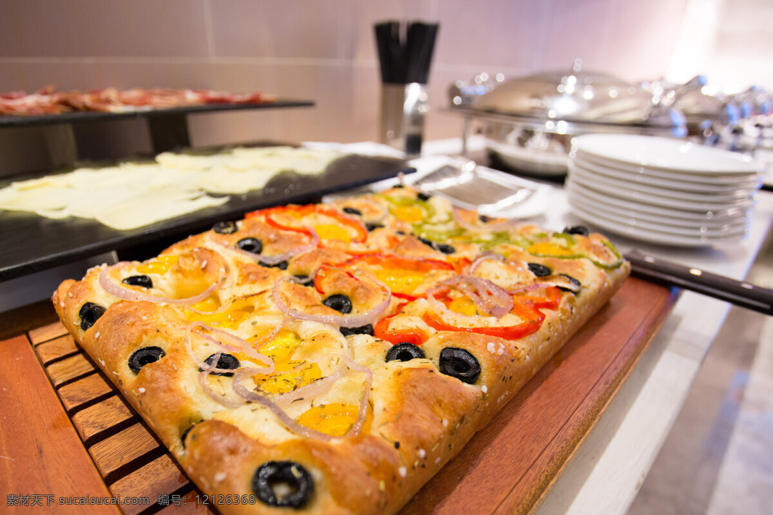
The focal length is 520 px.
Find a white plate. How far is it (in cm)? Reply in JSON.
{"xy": [665, 154], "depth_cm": 62.3}
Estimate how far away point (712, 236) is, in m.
0.56
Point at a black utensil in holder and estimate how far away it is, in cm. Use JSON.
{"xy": [403, 82], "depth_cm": 93.5}
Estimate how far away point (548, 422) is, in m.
0.36
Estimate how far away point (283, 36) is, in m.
0.94
